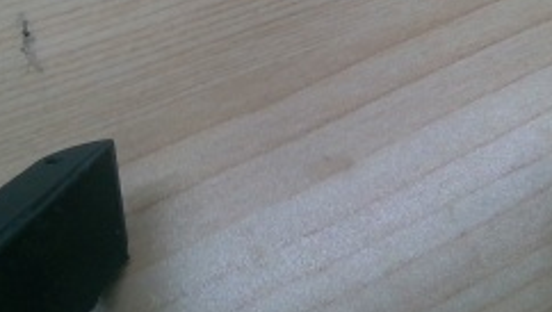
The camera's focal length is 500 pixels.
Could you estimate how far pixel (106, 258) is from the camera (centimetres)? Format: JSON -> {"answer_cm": 8.3}
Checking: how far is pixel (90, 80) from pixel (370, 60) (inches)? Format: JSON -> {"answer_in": 2.6}
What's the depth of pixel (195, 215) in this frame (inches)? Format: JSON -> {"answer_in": 4.1}
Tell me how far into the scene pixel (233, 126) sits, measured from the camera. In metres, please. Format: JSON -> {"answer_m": 0.110}
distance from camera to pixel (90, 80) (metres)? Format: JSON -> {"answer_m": 0.117}
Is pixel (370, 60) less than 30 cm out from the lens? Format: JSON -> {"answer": true}
